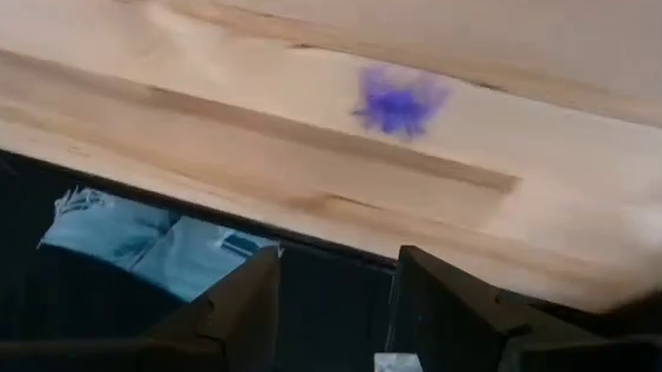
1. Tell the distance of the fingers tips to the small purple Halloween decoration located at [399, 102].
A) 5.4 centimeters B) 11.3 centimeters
A
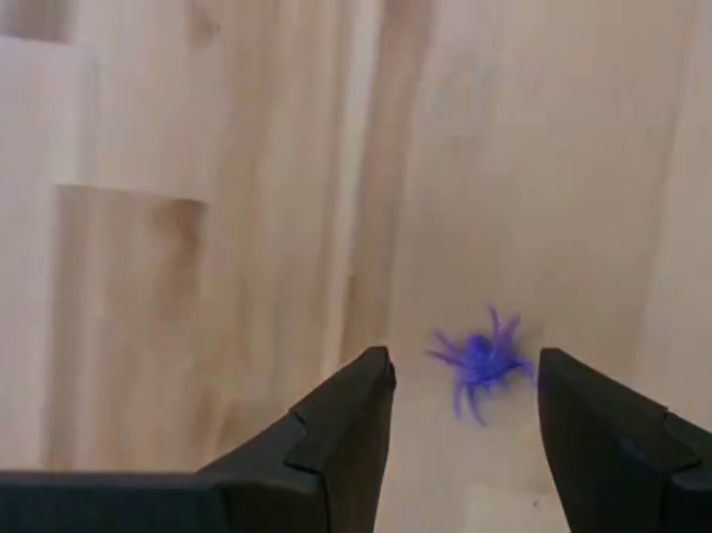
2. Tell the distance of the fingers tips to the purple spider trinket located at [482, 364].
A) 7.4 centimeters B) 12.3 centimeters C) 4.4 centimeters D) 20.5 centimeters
C
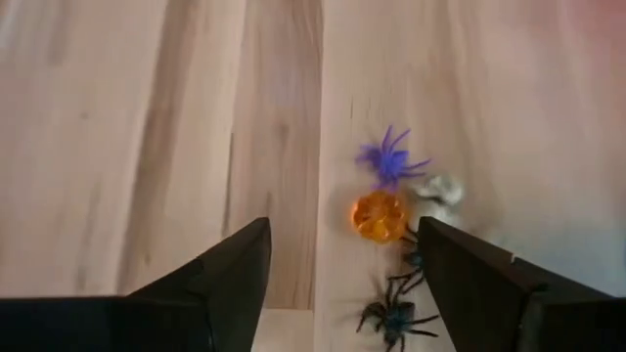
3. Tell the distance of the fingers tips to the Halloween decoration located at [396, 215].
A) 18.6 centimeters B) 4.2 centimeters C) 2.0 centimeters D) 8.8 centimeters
B
